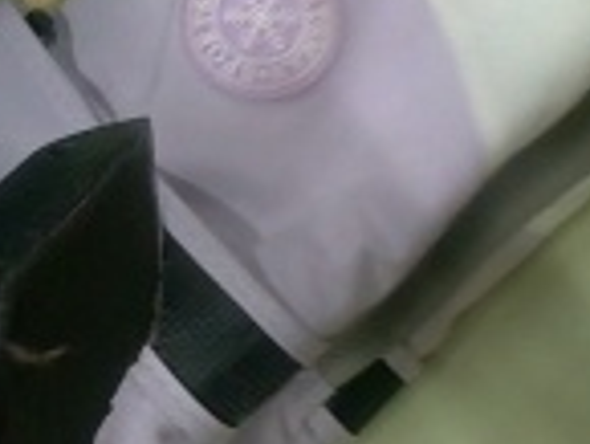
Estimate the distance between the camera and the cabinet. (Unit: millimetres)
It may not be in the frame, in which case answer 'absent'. absent
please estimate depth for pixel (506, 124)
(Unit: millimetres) 152 mm
